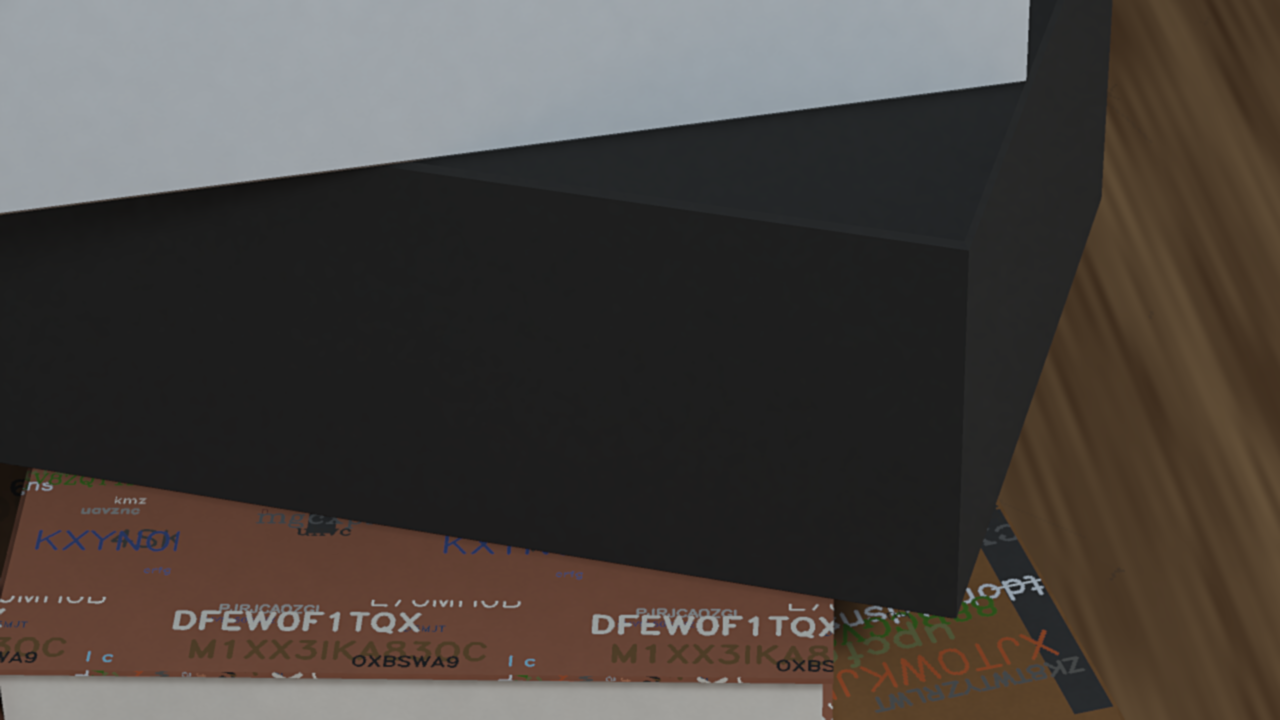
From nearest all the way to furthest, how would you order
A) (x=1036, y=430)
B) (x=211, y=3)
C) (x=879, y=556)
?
1. (x=211, y=3)
2. (x=879, y=556)
3. (x=1036, y=430)

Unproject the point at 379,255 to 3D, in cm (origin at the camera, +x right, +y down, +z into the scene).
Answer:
(-3.6, -1.4, 59.2)

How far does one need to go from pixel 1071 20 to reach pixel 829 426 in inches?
3.04

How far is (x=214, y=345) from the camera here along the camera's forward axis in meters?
0.610

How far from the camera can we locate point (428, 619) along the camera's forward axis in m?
0.605

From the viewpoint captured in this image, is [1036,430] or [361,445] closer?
[361,445]

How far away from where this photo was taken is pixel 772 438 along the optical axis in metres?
0.592

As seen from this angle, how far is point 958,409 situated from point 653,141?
5.5 cm

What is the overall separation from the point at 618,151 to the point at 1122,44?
0.711ft

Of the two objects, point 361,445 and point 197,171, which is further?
point 361,445

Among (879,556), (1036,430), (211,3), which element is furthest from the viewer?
(1036,430)

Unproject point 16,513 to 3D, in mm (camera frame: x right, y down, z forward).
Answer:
(-94, 23, 657)

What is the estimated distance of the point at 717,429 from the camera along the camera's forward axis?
59.4 cm

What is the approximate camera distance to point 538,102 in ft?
1.904

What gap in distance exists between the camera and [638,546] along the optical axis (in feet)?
2.000

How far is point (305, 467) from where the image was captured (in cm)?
61.8

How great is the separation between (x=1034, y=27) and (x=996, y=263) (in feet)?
0.127

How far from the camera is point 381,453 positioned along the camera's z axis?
0.613m

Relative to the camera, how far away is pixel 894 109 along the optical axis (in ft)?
1.938

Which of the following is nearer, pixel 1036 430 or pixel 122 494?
pixel 122 494

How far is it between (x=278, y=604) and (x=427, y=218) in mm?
62

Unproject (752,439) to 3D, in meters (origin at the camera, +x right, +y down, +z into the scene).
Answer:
(0.015, 0.011, 0.593)

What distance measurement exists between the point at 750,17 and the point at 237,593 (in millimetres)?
110
